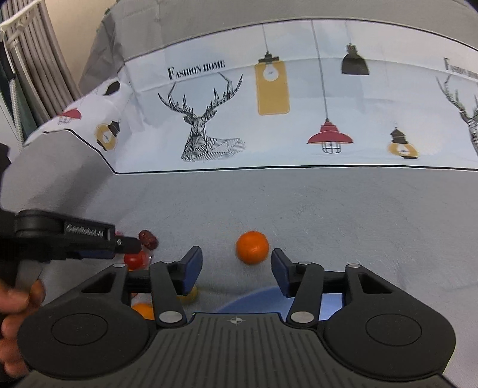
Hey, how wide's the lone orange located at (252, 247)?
about 3.8 cm

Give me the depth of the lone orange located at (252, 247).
about 23.6 cm

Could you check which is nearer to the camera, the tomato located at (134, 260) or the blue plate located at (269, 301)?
the blue plate

